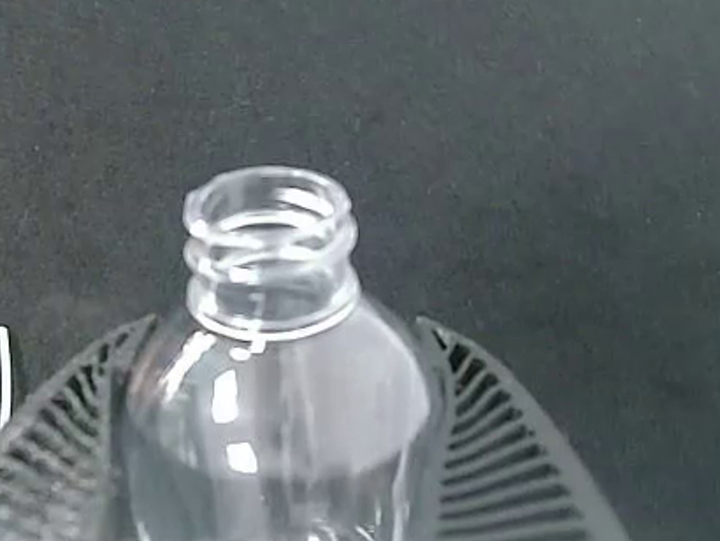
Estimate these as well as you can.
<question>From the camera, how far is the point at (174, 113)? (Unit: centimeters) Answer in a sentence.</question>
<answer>That's 32.5 cm.</answer>
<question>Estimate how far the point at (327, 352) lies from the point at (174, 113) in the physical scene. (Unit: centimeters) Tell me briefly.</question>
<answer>Estimated: 23.7 cm.</answer>
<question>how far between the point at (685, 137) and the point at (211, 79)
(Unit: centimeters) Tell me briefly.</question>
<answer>Somewhere around 19.6 cm.</answer>
